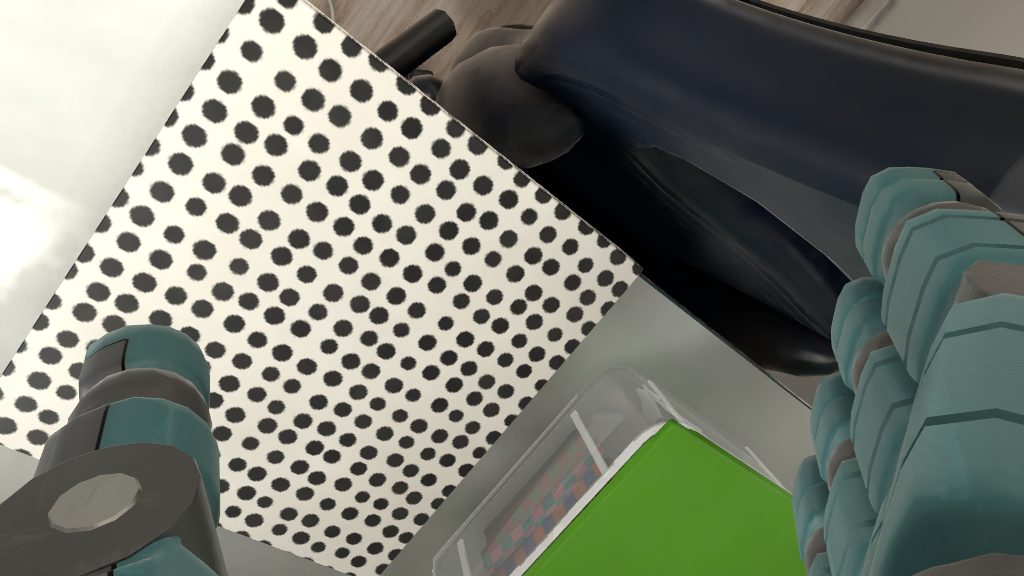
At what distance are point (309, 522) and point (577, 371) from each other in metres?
0.254

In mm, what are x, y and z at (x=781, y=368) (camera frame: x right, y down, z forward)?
(268, 80, 644)

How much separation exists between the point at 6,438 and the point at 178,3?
267mm

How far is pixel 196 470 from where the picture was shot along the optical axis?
11.3 centimetres

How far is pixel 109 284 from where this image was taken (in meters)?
0.331

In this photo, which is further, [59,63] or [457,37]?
[457,37]

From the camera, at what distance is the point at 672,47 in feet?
1.060

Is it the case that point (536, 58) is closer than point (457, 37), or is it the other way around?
point (536, 58)

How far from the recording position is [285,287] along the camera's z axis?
0.354 metres

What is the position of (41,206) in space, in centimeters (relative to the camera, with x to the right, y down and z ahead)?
(-30.4, -5.3, 41.7)

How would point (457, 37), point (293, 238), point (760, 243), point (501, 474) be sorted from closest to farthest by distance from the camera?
point (293, 238) → point (760, 243) → point (501, 474) → point (457, 37)

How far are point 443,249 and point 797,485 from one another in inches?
9.05

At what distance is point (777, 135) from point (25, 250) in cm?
46.2

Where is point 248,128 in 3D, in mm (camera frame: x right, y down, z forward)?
(-129, -78, 317)

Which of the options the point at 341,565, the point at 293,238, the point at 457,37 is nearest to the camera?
the point at 293,238

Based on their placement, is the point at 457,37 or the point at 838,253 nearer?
the point at 838,253

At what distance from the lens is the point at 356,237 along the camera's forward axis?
1.153ft

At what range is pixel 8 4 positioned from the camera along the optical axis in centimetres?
37.1

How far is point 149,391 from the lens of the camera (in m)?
0.141

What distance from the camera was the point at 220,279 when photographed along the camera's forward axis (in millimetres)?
343

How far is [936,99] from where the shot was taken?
24.7 cm

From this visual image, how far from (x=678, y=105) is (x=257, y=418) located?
29.4 centimetres

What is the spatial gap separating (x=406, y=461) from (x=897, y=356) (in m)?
0.341
